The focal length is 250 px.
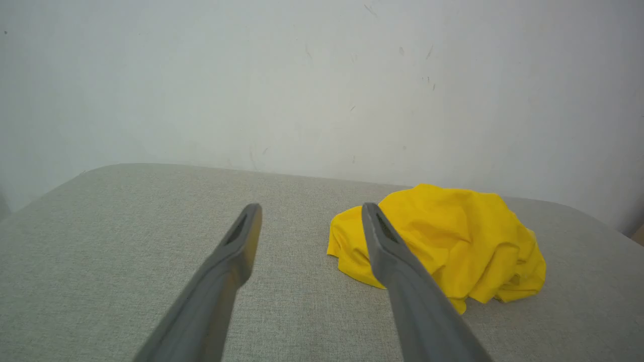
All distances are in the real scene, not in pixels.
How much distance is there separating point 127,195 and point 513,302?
0.51m

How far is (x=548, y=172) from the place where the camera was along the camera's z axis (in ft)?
2.25

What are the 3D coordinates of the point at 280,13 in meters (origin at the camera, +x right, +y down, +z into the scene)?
(-0.077, -0.323, 0.486)

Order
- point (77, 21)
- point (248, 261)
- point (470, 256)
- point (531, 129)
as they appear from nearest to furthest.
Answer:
point (248, 261) < point (470, 256) < point (77, 21) < point (531, 129)

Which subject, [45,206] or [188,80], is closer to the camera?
[45,206]

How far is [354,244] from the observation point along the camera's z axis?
249 mm

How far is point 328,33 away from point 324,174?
326 mm

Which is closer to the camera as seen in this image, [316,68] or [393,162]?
[316,68]

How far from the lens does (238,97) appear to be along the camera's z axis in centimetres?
55.7

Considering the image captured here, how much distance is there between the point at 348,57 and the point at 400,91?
14.3cm

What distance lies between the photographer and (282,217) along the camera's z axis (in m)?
0.34

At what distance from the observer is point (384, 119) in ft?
1.95

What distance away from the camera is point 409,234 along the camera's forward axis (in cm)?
24.5

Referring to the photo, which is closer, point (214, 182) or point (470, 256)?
point (470, 256)

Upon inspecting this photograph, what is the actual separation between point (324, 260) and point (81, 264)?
0.24m

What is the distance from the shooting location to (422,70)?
0.55 metres

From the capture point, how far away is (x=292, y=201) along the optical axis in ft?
1.23

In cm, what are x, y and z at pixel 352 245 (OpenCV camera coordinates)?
(3.3, 7.1, 24.9)

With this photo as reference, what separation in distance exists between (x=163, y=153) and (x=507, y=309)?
0.71m

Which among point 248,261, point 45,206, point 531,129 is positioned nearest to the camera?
point 248,261

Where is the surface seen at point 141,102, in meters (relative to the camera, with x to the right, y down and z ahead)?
(-0.402, -0.165, 0.551)

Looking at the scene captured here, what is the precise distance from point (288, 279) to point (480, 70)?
1.995 feet

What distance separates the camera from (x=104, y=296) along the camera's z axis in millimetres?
211
